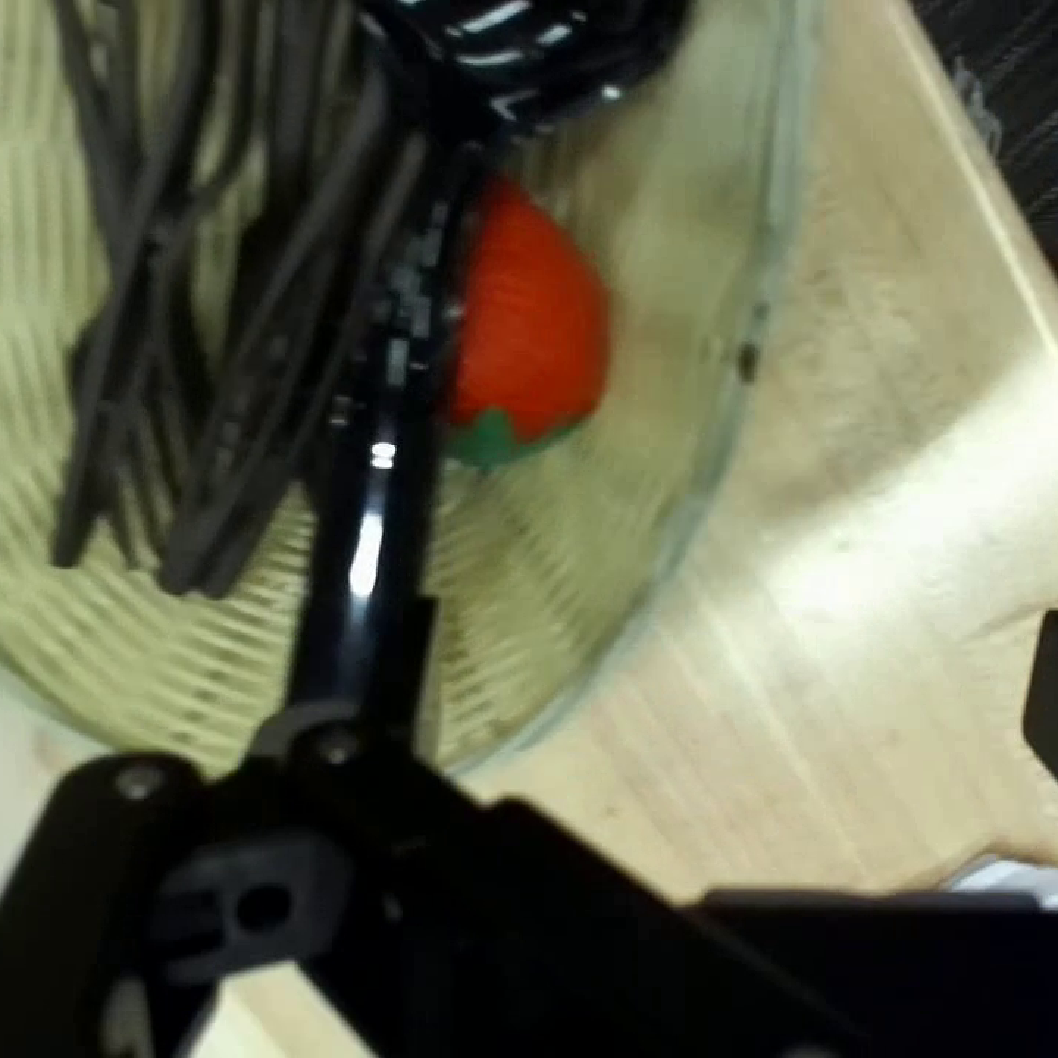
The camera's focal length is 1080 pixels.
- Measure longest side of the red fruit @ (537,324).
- About 4.2 cm.
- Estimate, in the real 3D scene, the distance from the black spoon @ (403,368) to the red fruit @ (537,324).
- About 2.4 cm.
